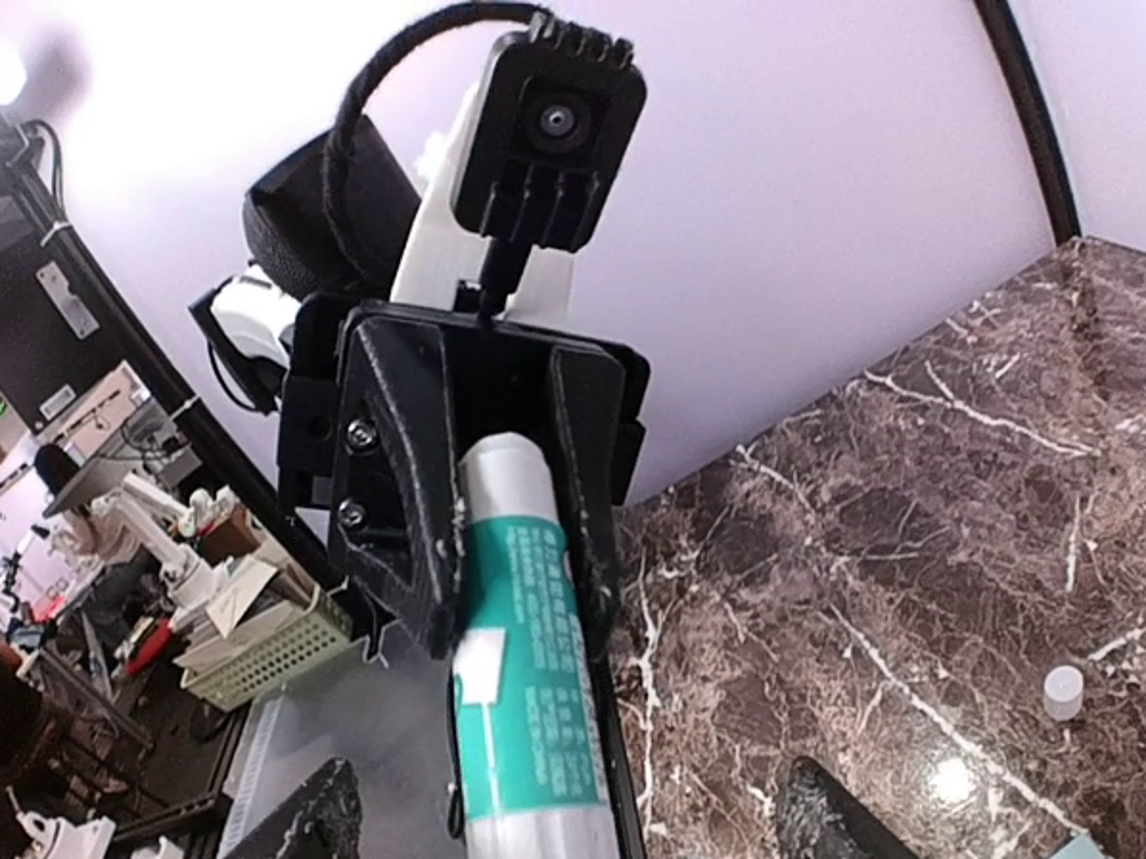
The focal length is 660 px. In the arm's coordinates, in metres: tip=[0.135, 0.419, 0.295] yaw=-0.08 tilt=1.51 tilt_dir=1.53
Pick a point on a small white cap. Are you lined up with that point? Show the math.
Small white cap: at (1064, 685)
Where the gripper would land if lowered straight down: (569, 795)
Error right in the image: about 0.161 m
Error up in the image: about 0.124 m
Image right, in the arm's axes = (cos(yaw), sin(yaw)) = (cos(-0.08), sin(-0.08)) = (0.997, -0.080)
Image up, in the arm's axes = (-sin(yaw), cos(yaw)) = (0.080, 0.997)
Move = error right * image right + error up * image up = 0.161 * (0.997, -0.080) + 0.124 * (0.080, 0.997) = (0.170, 0.111) m
Goal = tip + move = (0.135, 0.419) + (0.170, 0.111) = (0.305, 0.530) m
Distance to move = sqrt(0.170^2 + 0.111^2) = 0.203 m
Lined up (within 0.02 m)? 0.203 >= 0.02, so no
